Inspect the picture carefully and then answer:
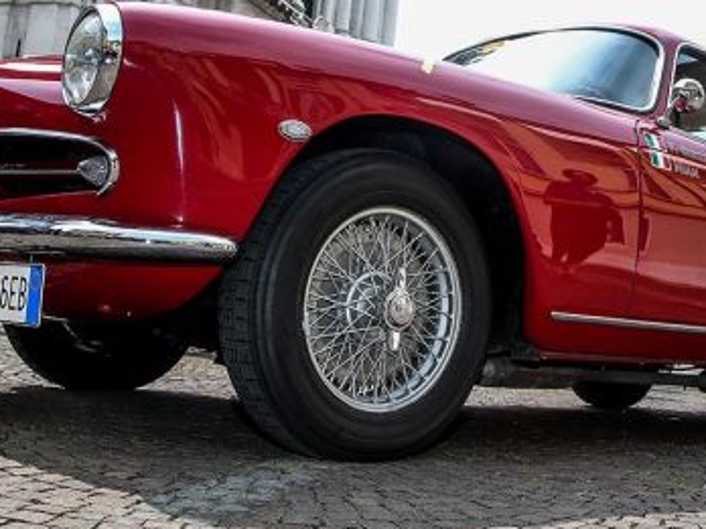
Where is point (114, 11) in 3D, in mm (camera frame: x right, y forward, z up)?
(-645, 2575, 692)

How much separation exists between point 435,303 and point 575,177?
656mm

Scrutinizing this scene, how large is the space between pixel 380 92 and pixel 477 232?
53 cm

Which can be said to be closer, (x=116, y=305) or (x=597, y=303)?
(x=116, y=305)

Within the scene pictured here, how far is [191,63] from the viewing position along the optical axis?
250cm

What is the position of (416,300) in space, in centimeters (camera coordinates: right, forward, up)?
(19, 280, -11)

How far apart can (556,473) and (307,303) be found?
1.02 metres

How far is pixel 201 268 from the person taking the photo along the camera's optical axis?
2.49m

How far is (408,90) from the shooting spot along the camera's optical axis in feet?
9.00

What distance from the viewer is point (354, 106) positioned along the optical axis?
264 centimetres

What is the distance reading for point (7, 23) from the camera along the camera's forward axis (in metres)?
31.2

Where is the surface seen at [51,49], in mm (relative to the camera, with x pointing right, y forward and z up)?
(-9362, 29963, 6776)

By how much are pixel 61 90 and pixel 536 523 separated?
1757mm

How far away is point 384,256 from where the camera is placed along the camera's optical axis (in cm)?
274

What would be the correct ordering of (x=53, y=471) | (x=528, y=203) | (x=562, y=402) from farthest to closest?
(x=562, y=402) > (x=528, y=203) > (x=53, y=471)

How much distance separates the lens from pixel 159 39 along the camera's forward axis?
2.50 metres

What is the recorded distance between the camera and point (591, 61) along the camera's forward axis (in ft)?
12.0

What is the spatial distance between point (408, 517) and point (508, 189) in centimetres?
113

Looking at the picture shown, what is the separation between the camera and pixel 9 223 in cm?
257

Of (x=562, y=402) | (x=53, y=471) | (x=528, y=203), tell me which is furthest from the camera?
(x=562, y=402)

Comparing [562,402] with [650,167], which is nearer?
[650,167]

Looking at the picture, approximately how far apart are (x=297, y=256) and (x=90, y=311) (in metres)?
0.59

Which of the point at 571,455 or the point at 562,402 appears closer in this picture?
the point at 571,455
